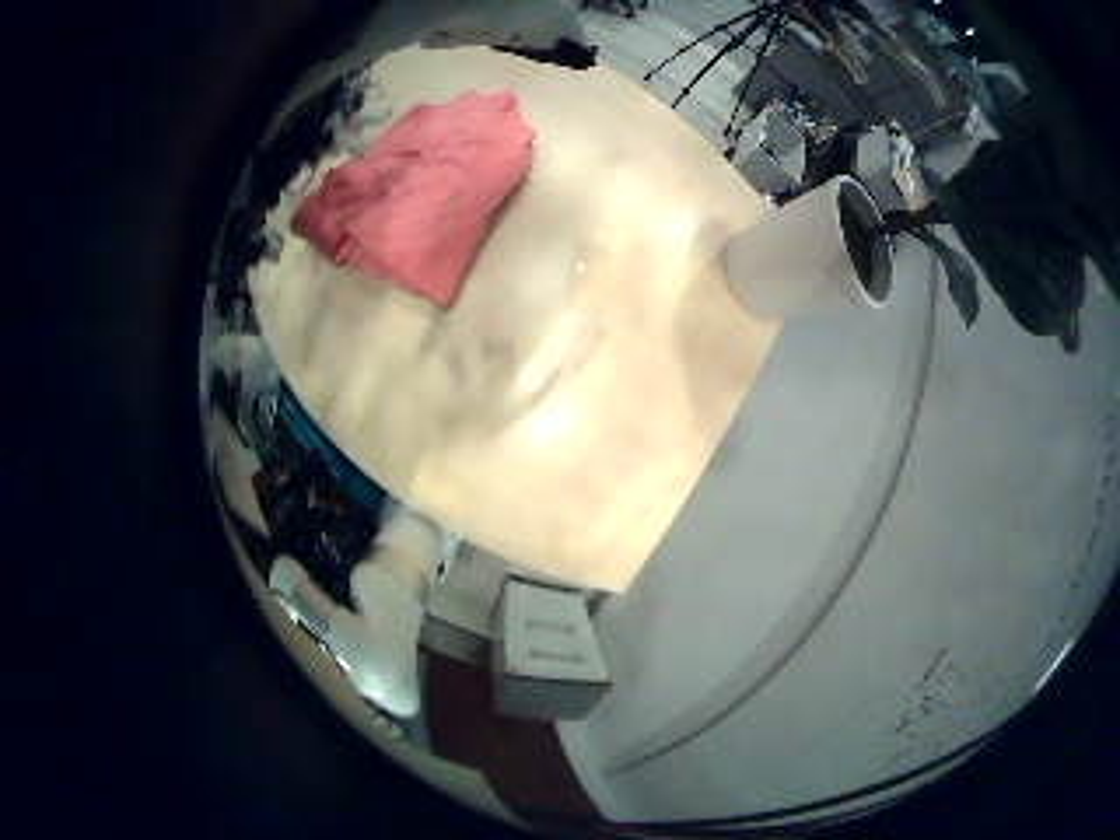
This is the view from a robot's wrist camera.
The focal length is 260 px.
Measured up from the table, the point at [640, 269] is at 0.0 cm.
